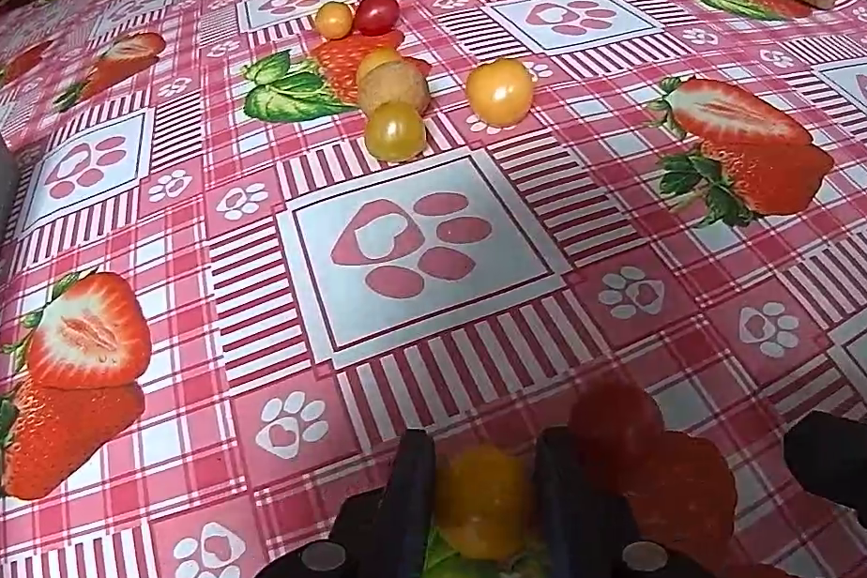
is the small yellow tomato at x=498, y=89 thinner than 50 millimetres across Yes
